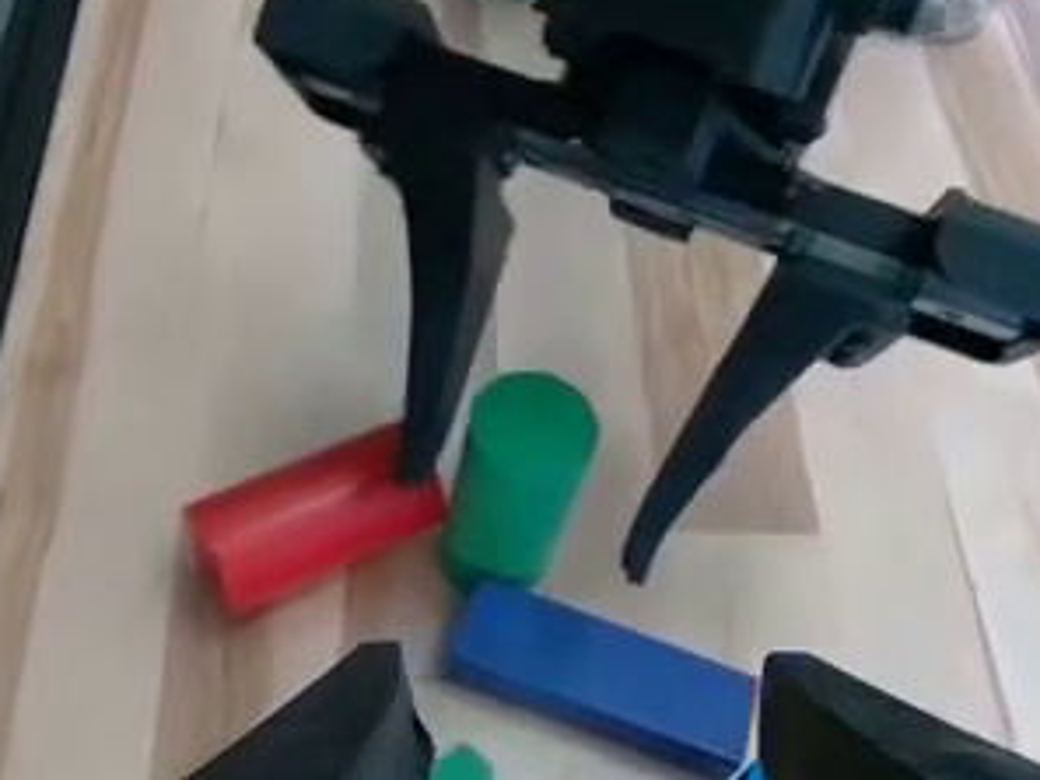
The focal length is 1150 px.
- What's the minimum gripper opening that fits around the green cylinder at pixel column 534, row 428 (cm)? Return JSON.
- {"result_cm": 2.7}
- Could you tell me how far apart the red cylinder at pixel column 309, row 515 and the green cylinder at pixel column 534, row 428 really are (cm)? Return JSON.
- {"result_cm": 5.9}
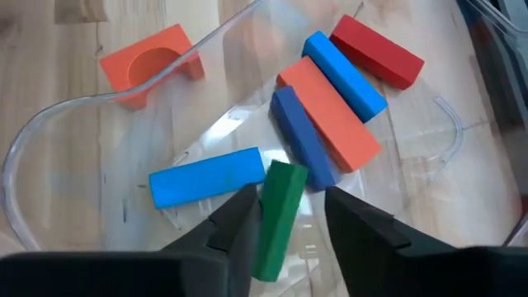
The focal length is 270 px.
- What's the minimum gripper opening that fits around the blue bar at pixel column 213, row 176 (cm)? Return JSON.
- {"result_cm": 2.5}
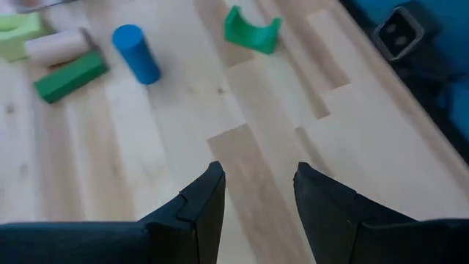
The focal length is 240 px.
- What's the minimum gripper opening that fits around the blue cylinder (cm)? Return JSON.
- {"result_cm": 2.6}
